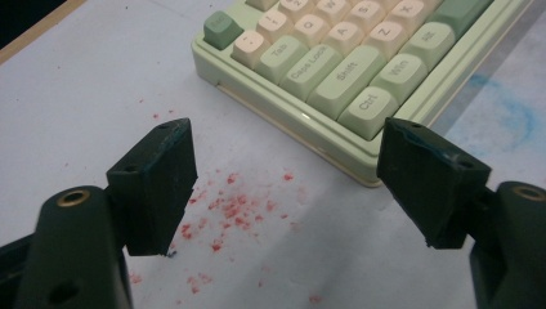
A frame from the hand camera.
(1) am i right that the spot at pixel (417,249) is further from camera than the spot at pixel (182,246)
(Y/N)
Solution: N
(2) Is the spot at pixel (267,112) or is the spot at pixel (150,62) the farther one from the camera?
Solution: The spot at pixel (150,62) is further away.
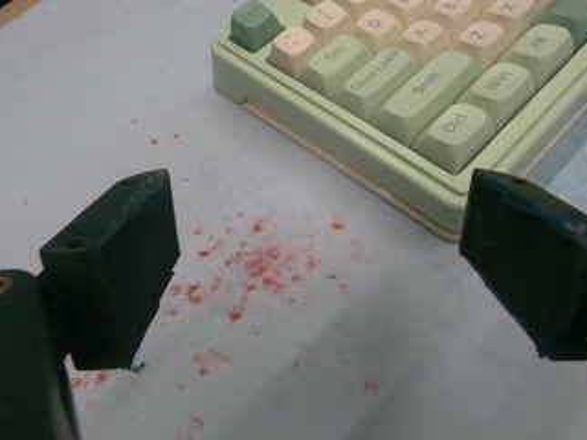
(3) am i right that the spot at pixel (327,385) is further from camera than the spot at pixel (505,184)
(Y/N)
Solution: Y
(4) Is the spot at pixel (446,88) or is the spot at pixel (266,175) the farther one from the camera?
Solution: The spot at pixel (266,175) is further away.
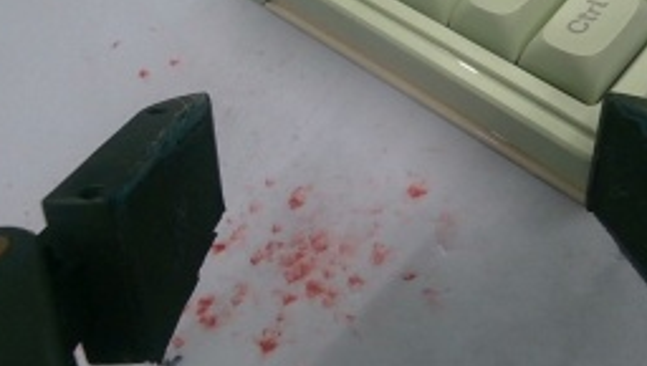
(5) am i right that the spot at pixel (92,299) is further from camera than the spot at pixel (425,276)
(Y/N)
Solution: N
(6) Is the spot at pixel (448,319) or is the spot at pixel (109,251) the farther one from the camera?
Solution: The spot at pixel (448,319) is further away.
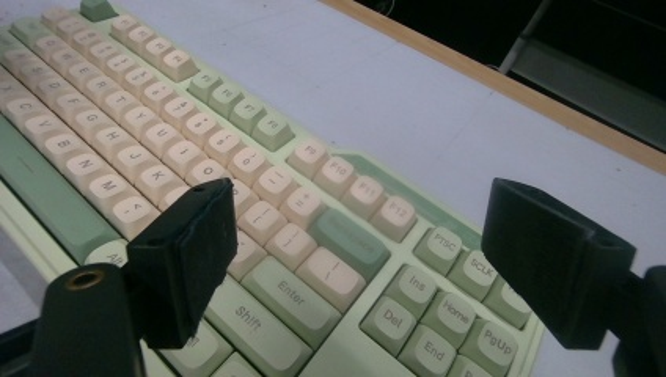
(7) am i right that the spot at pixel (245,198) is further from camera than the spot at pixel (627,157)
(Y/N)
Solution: N
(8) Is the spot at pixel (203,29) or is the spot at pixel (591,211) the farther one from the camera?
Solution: The spot at pixel (203,29) is further away.
